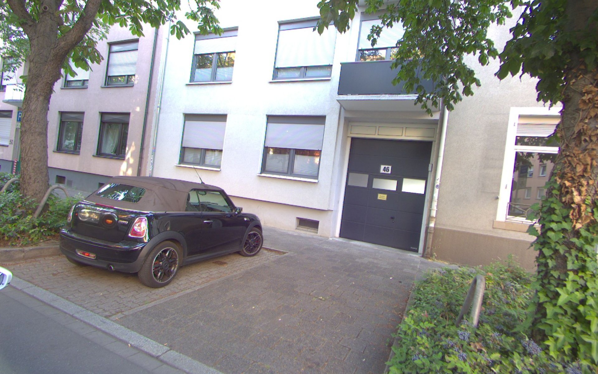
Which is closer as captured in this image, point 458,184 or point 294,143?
point 458,184

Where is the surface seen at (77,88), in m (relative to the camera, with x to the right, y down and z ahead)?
(-10.59, -4.86, 14.60)

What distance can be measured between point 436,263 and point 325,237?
307 cm

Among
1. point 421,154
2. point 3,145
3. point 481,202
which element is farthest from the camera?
point 3,145

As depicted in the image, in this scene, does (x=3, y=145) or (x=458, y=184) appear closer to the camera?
(x=458, y=184)

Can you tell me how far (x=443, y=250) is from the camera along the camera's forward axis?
7.76m

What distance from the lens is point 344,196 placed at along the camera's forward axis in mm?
9453

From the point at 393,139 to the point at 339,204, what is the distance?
245cm

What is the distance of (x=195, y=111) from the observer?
448 inches

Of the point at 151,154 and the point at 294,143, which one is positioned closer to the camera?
the point at 294,143

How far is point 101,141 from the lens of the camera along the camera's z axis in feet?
45.8

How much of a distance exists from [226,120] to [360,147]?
473 cm

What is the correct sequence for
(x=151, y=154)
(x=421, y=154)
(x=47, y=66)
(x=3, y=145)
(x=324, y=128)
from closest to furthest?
(x=47, y=66), (x=421, y=154), (x=324, y=128), (x=151, y=154), (x=3, y=145)

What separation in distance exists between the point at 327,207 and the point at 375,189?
1.55 meters

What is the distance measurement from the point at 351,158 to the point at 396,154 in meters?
1.34

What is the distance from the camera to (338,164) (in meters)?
9.11

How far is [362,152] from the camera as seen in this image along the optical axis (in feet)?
30.9

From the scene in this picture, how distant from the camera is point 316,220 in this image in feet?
30.7

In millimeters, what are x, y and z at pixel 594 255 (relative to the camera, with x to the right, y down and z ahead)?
(2030, 399, 2122)

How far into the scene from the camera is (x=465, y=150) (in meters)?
7.69

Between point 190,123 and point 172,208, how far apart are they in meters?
8.12

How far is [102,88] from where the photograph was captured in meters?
13.8

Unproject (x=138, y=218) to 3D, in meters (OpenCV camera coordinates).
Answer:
(-2.07, 0.28, 3.93)
